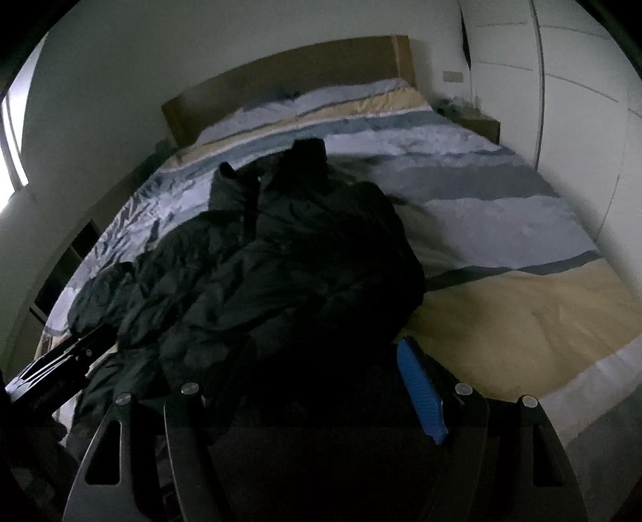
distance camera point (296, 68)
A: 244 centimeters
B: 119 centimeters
B
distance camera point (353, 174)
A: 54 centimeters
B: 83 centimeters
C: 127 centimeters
A
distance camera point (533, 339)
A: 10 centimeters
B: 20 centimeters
B
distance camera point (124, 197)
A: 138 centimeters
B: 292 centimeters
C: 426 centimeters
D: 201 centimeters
A
